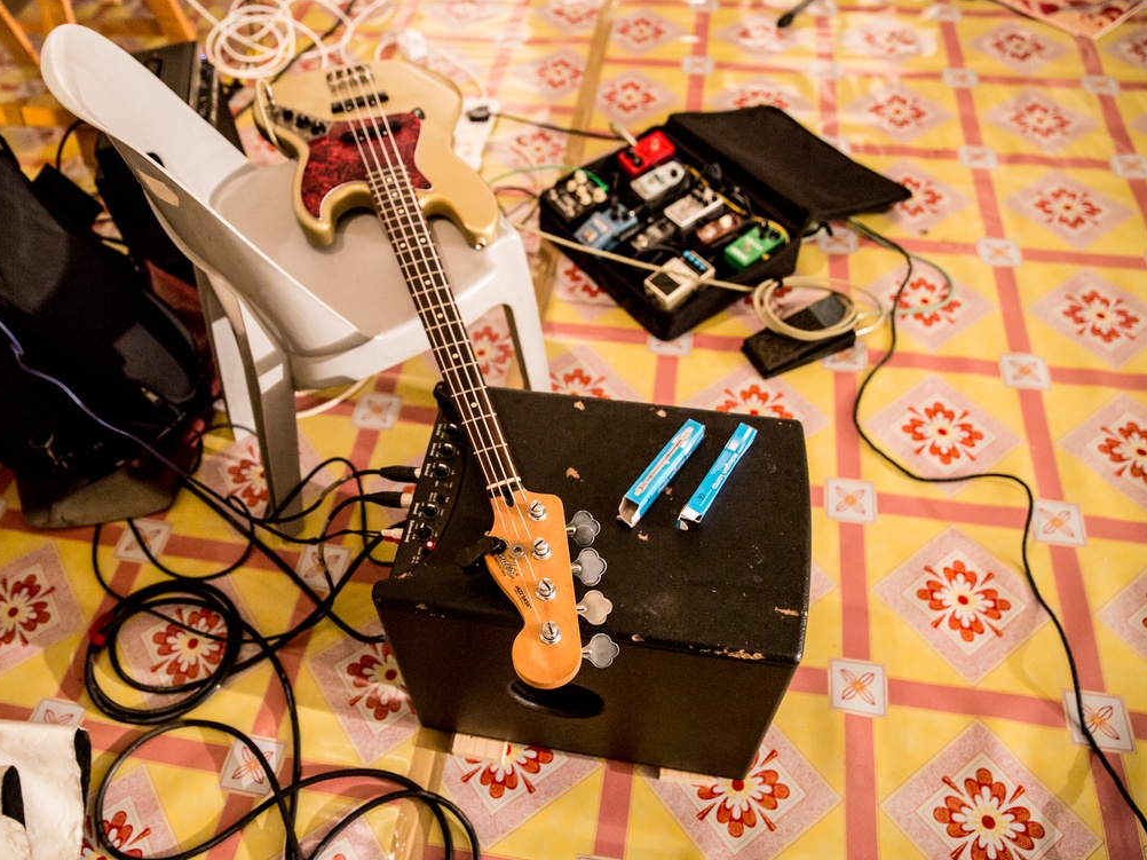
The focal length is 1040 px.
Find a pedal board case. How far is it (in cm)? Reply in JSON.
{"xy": [745, 172], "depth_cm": 180.0}
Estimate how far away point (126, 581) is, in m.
1.54
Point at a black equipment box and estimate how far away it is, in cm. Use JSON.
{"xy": [654, 586], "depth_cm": 104.6}
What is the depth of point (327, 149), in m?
1.47
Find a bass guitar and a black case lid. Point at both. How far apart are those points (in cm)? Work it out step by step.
Bass guitar: pixel (402, 189), depth ≈ 140.4 cm
Black case lid: pixel (786, 164), depth ≈ 185.5 cm
Offset across the image ≈ 66.4 cm
Depth offset = 185.5 - 140.4 = 45.1 cm
Straight-line distance = √(offset across the image² + depth offset²) = √(66.4² + 45.1²) = 80.3 cm
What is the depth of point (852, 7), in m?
2.28
